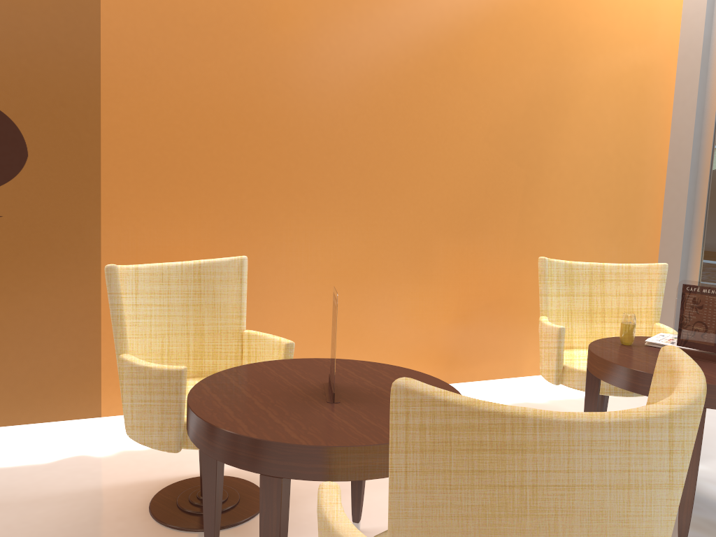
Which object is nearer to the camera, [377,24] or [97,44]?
[97,44]

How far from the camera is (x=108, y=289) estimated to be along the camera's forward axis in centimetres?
234

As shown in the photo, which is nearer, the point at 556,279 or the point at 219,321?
the point at 219,321

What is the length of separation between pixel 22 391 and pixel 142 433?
1.19 metres

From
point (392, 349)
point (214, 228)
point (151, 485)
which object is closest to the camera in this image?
point (151, 485)

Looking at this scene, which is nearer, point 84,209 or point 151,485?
point 151,485

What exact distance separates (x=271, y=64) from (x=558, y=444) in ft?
9.72

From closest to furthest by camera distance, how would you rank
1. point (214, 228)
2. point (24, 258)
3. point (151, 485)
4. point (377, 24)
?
point (151, 485) → point (24, 258) → point (214, 228) → point (377, 24)

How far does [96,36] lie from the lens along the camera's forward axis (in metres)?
3.06

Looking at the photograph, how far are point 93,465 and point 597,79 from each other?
398cm

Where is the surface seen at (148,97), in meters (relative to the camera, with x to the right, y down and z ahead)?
(-1.08, -0.88, 3.19)

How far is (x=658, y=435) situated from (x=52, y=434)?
3.16m

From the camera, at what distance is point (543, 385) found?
4.57 metres

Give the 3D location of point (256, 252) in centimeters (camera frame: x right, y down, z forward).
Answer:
(-58, -9, 351)

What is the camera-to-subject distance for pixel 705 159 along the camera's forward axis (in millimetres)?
4552

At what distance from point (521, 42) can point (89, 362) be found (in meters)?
3.28

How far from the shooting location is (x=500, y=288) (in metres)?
4.25

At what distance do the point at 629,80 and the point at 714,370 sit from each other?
2.74 meters

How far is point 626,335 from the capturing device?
2882 mm

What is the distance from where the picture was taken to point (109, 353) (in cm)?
325

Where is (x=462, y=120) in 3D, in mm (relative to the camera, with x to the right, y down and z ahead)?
(669, -946, 3967)

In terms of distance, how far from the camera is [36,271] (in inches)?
121

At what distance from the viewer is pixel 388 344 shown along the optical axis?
155 inches
